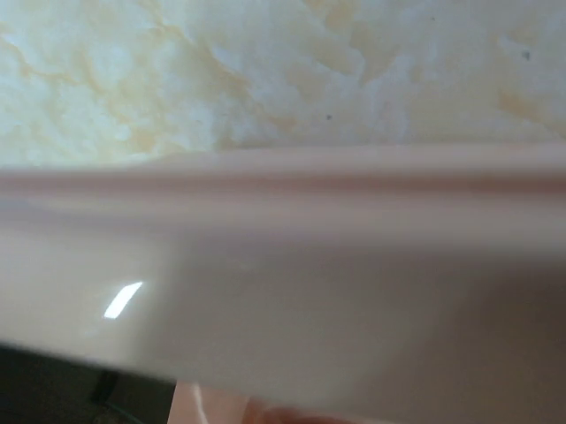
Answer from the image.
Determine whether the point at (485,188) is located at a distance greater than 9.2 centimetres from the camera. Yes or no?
yes

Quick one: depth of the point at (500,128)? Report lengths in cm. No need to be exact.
It's roughly 13 centimetres from the lens.

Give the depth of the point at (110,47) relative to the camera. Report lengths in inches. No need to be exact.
Around 7 inches.

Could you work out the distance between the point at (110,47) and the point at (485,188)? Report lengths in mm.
188 millimetres or so.

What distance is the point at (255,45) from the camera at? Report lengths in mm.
The depth is 150 millimetres.

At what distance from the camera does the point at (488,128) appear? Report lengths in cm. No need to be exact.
Its depth is about 14 centimetres.

